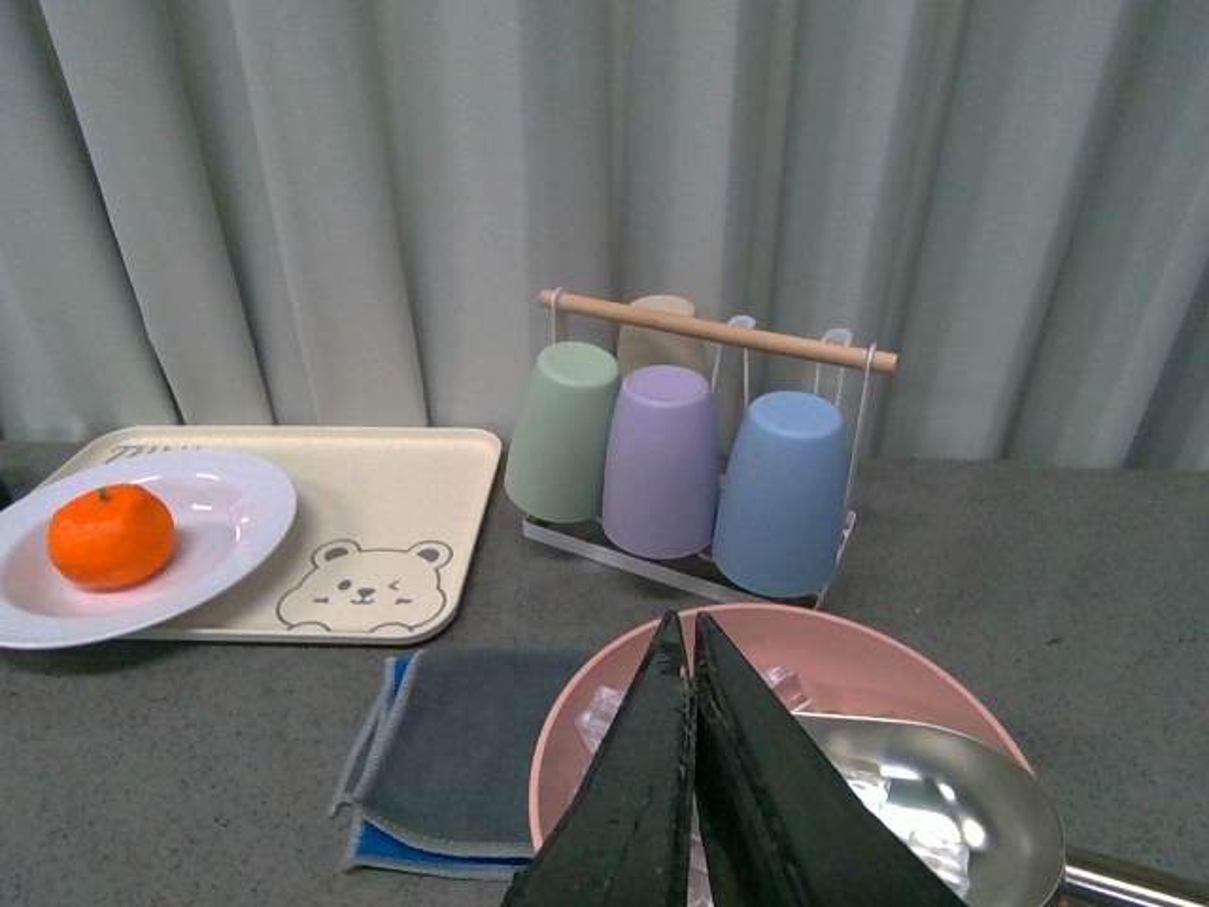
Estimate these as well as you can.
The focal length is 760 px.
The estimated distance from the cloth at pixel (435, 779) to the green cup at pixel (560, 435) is 213 millimeters.
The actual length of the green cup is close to 122 millimeters.
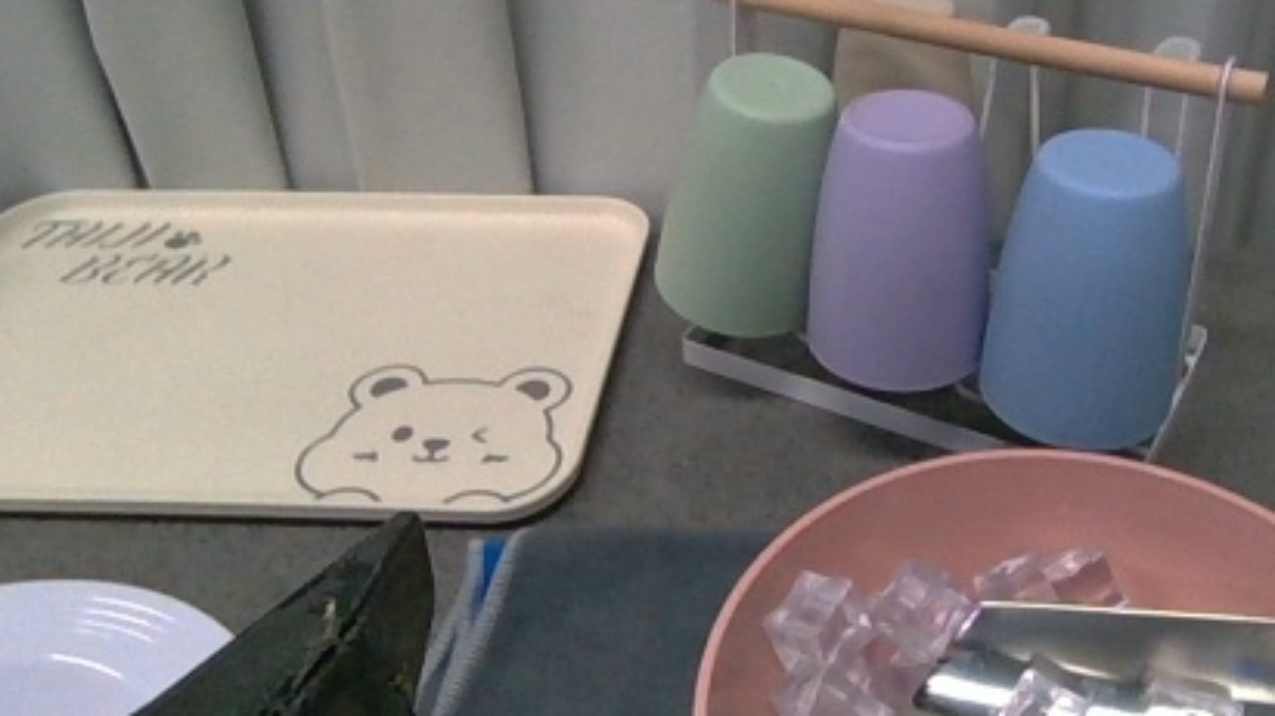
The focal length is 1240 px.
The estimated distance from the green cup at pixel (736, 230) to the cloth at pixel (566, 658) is 182 millimeters.
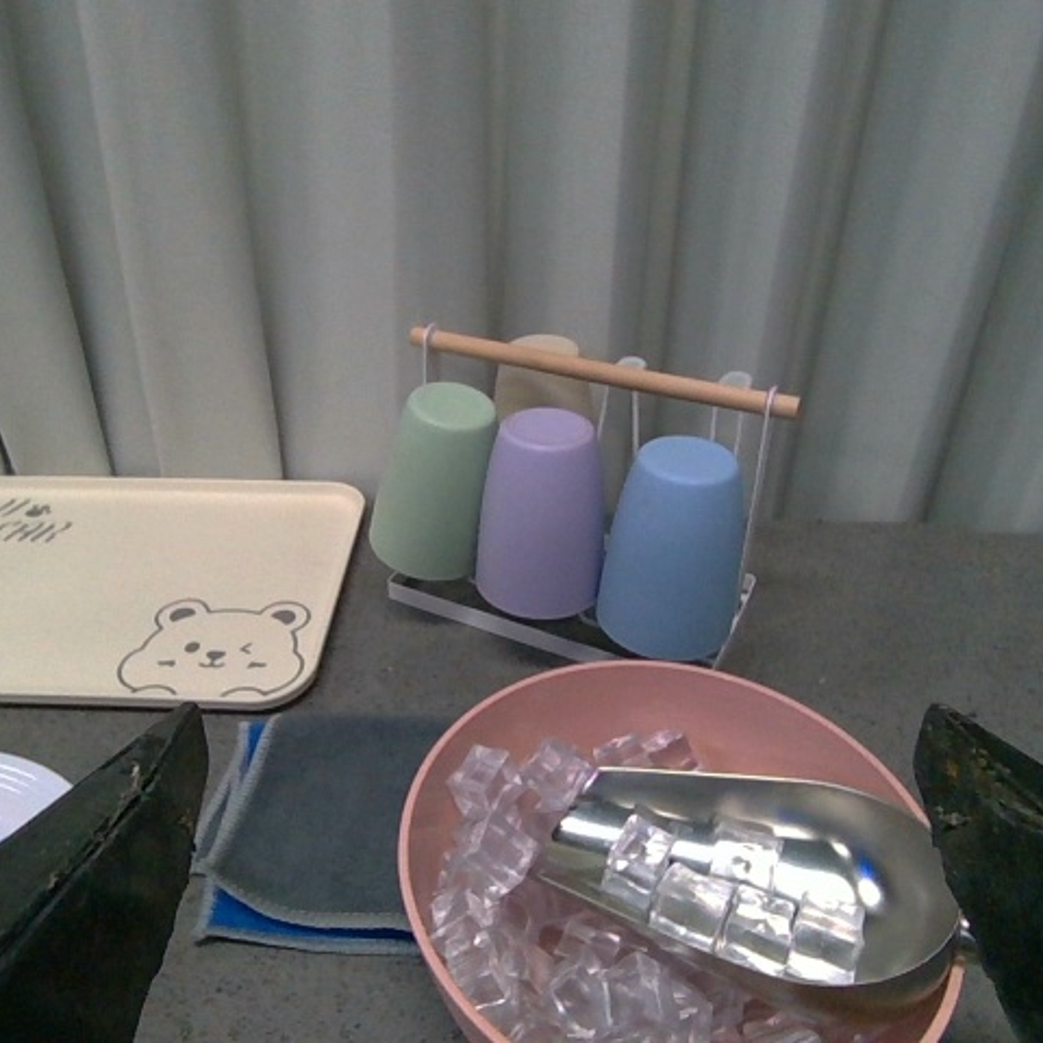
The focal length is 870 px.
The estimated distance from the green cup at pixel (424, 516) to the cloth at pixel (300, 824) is 189 millimeters.
